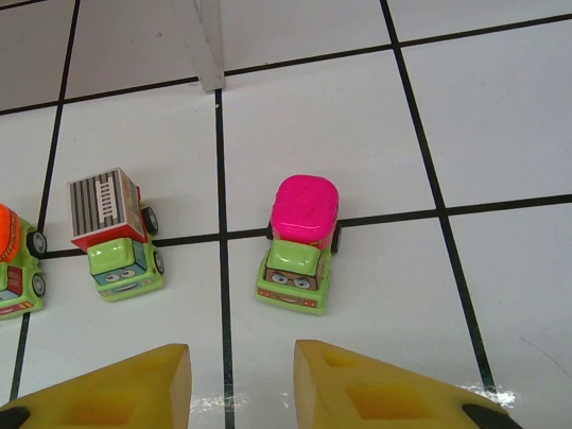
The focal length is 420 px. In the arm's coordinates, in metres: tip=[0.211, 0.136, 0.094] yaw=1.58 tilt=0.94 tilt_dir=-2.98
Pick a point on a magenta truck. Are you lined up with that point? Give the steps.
Magenta truck: at (300, 230)
Going straight down, the gripper lands at: (284, 387)
Error right in the image ≈ 0.013 m
Error up in the image ≈ 0.053 m
Image right, in the arm's axes = (cos(yaw), sin(yaw)) = (cos(1.58), sin(1.58)) = (-0.009, 1.000)
Image up, in the arm's axes = (-sin(yaw), cos(yaw)) = (-1.000, -0.009)
Move = error right × image right + error up × image up = 0.013 × (-0.009, 1.000) + 0.053 × (-1.000, -0.009) = (-0.053, 0.013) m
Target = tip + move = (0.211, 0.136) + (-0.053, 0.013) = (0.158, 0.149) m
Length of the move = √((-0.053)² + 0.013²) = 0.055 m
Lined up (within 0.02 m)? 0.055 ≥ 0.02, so no
